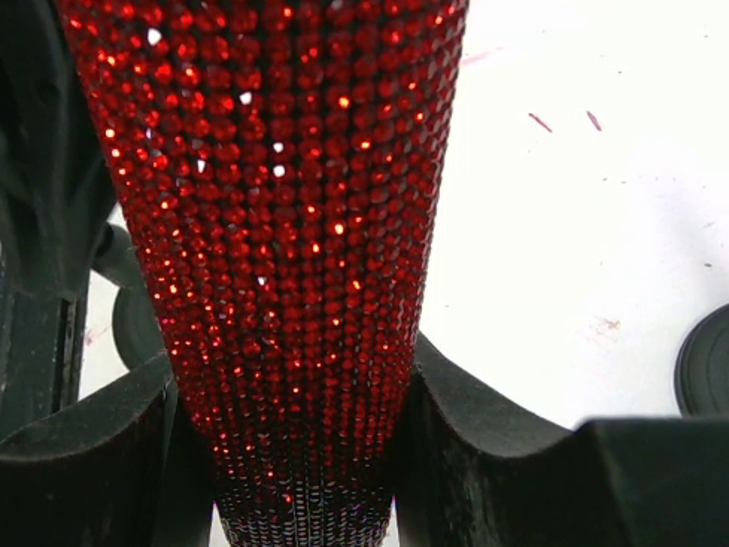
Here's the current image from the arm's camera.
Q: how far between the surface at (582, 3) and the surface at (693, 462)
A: I'd say 517mm.
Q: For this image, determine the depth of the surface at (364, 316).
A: I'd estimate 77mm.
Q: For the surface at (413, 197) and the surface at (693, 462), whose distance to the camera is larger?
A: The surface at (413, 197) is more distant.
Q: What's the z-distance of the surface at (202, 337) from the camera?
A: It's about 77mm away.
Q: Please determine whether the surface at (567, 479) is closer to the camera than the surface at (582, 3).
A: yep
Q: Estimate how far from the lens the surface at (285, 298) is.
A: Somewhere near 71mm.
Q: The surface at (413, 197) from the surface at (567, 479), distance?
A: Roughly 42mm.
